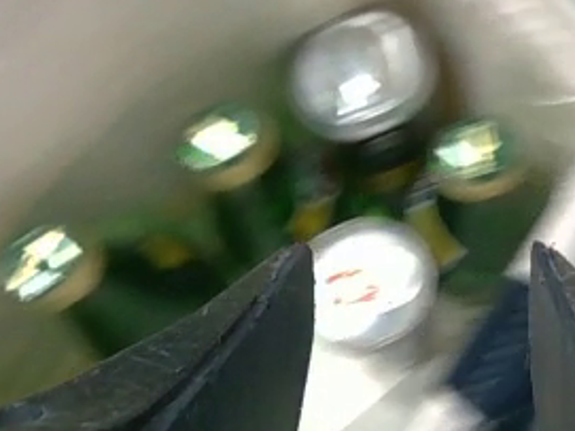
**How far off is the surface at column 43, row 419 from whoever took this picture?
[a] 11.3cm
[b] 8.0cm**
b

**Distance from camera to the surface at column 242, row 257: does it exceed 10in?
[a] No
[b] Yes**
b

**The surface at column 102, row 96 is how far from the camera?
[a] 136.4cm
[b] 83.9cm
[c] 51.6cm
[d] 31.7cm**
d

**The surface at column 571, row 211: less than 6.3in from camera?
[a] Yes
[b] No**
b

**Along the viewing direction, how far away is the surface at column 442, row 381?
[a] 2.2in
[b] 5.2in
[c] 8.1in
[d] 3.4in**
c

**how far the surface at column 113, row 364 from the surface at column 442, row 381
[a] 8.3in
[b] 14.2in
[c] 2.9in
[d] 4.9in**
d

